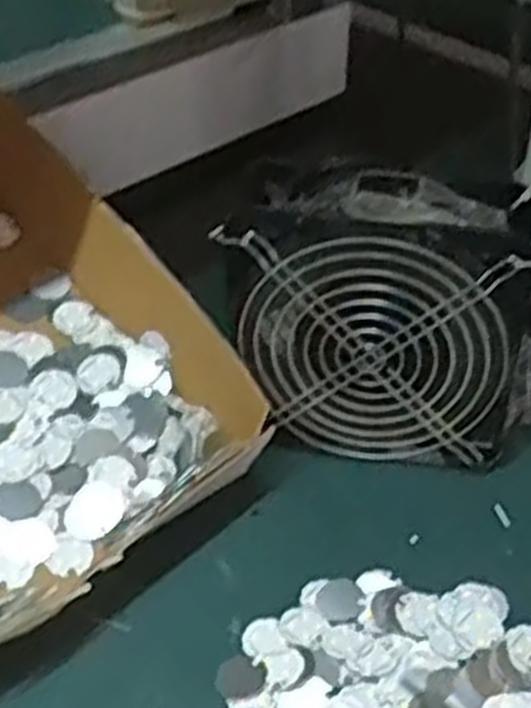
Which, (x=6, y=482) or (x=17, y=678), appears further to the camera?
(x=6, y=482)

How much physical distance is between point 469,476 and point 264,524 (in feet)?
0.385

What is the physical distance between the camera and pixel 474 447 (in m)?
0.531

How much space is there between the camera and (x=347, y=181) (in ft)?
1.619

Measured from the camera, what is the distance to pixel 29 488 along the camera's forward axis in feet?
1.662

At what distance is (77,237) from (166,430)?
13.9cm

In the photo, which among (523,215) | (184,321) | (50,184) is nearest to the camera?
(523,215)

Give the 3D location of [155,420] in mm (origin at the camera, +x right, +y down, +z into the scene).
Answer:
(-59, 37, 535)

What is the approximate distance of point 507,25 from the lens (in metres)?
1.083

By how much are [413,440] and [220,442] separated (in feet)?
0.348

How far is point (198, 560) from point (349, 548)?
79 mm

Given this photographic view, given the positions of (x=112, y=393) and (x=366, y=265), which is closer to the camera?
(x=366, y=265)

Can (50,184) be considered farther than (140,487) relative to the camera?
Yes

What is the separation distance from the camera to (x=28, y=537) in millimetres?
491

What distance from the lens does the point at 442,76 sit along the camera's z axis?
39.78 inches

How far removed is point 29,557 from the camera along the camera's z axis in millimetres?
485

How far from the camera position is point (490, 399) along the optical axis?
509 mm

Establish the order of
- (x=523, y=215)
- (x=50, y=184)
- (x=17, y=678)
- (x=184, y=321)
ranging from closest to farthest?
(x=17, y=678) < (x=523, y=215) < (x=184, y=321) < (x=50, y=184)

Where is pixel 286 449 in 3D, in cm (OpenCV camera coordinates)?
(1.2, 5.4, 54.5)

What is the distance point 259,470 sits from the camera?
536 mm

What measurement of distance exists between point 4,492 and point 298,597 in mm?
160

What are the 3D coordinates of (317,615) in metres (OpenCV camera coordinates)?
(0.025, 0.127, 0.462)

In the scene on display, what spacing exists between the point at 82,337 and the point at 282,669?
236mm
